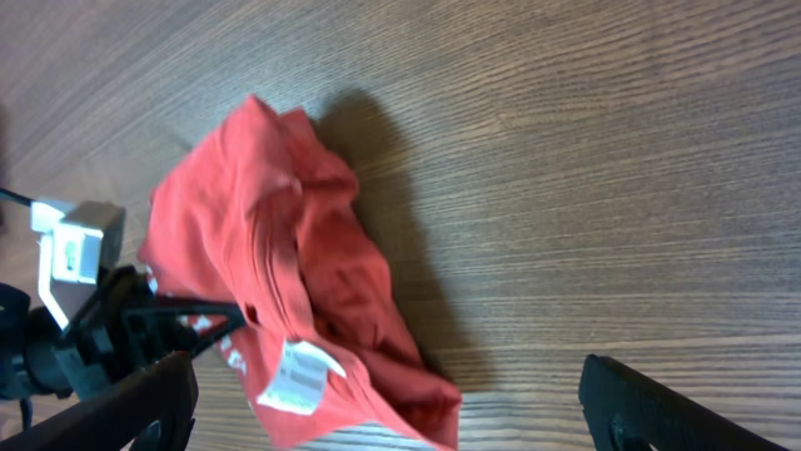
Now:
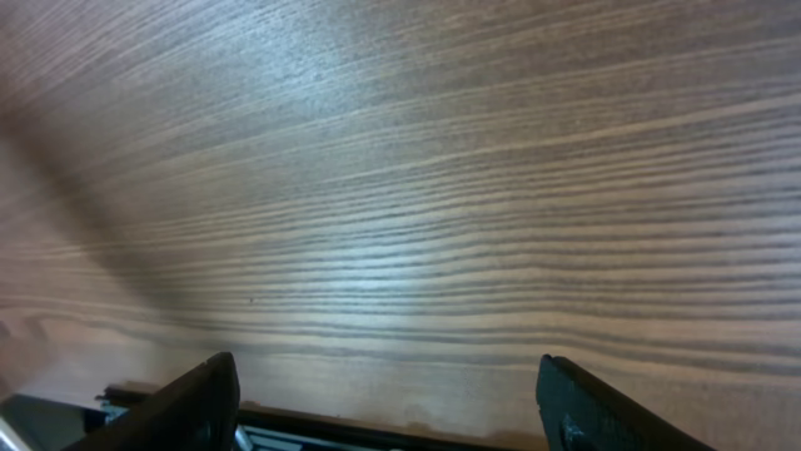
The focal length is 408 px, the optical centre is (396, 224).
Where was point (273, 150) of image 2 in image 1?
hidden
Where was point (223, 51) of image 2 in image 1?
hidden
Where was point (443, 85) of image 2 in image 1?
[478, 291]
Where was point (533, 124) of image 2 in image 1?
[554, 330]
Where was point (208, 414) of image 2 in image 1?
on the gripper
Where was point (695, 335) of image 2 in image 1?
out of view
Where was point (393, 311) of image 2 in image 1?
out of view
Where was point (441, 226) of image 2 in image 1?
[473, 406]
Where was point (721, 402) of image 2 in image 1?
out of view
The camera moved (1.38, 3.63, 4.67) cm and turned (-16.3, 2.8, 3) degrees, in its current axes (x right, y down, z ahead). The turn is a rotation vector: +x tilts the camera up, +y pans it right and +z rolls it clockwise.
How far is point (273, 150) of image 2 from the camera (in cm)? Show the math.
In image 1: hidden, so can't triangulate
Depth by eye ≈ 26.1 cm
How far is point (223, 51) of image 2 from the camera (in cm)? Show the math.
In image 1: hidden, so can't triangulate
Depth by eye ≈ 24.2 cm
